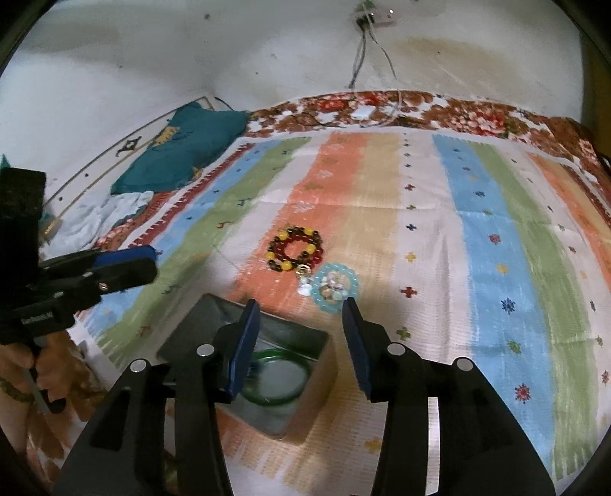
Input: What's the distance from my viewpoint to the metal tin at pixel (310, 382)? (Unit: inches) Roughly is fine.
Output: 6
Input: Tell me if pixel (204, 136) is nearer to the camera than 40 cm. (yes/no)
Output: No
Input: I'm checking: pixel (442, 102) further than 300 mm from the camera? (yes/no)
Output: Yes
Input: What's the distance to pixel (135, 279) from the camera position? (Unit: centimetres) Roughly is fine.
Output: 12
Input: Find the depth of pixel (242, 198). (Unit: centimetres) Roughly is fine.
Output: 49
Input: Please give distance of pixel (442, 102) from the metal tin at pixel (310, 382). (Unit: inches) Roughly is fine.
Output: 39
